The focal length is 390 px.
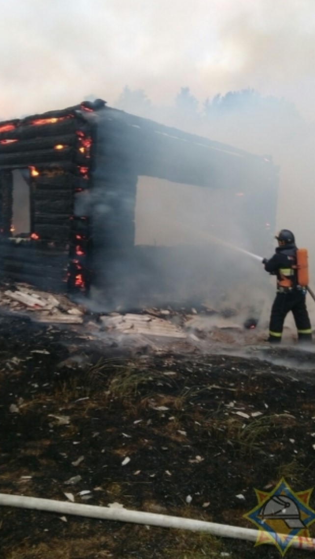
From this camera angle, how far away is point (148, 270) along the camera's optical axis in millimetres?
9863

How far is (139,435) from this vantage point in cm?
373

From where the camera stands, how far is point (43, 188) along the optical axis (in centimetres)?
901

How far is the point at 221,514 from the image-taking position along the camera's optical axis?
2757 millimetres

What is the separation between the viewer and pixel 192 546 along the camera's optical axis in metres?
2.38

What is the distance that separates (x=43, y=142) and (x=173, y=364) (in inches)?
246

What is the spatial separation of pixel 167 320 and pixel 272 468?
5.23 meters

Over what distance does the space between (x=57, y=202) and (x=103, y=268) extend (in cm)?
184

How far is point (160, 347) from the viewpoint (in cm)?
647

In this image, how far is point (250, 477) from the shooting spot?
10.5 feet

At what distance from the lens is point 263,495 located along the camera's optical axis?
2983 mm

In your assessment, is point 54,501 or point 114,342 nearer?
point 54,501

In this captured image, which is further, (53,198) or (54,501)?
(53,198)

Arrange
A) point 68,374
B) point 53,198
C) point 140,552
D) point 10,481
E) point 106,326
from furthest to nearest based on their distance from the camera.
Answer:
point 53,198
point 106,326
point 68,374
point 10,481
point 140,552

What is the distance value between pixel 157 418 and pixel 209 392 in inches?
37.6

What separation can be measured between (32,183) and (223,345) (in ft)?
19.3

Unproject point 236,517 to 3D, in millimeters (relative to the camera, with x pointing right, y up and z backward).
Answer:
(555, -1671, -2728)

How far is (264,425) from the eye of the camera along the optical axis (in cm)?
401

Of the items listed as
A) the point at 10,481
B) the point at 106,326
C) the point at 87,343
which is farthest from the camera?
the point at 106,326

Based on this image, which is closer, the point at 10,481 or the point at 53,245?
the point at 10,481

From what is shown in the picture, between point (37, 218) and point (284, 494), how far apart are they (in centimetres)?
787

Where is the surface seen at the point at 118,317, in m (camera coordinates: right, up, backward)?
(-0.79, -0.77, -7.83)

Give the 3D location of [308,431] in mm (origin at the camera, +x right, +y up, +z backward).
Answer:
(1563, -1568, -4019)
